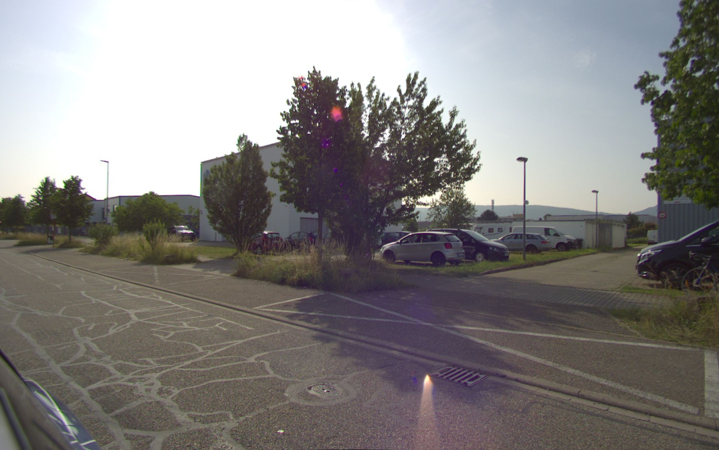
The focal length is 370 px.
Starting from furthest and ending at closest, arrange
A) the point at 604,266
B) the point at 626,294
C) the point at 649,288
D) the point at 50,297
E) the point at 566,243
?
the point at 566,243
the point at 604,266
the point at 649,288
the point at 50,297
the point at 626,294

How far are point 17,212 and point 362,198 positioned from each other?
2525 inches

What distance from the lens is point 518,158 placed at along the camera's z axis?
59.0 feet

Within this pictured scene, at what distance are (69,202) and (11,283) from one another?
2542 cm

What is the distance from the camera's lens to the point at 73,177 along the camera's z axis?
33.0 meters

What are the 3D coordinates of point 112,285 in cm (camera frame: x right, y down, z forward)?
(-751, 186, 1160)

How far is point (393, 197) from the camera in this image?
13.6 metres

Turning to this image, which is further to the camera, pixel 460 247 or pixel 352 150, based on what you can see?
pixel 460 247

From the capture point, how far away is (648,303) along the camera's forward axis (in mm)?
7542

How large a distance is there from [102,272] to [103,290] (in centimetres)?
566

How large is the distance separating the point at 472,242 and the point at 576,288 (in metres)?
7.95

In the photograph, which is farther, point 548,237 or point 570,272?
point 548,237

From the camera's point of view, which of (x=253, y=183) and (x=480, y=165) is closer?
(x=480, y=165)

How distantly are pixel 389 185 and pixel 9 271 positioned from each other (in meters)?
15.9

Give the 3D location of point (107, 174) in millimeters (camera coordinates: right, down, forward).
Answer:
(-24836, -4767, 37675)

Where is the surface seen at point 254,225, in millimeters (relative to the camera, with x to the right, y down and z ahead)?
(-5697, 106, 21300)

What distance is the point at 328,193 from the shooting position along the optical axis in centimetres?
1060

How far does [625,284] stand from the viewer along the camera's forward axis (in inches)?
412

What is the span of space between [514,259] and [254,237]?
14.1m

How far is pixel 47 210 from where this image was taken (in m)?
38.2

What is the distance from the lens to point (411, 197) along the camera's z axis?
1415cm

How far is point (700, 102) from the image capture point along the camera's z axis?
5.13 meters

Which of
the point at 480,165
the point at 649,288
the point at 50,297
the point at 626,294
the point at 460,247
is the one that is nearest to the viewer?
the point at 626,294
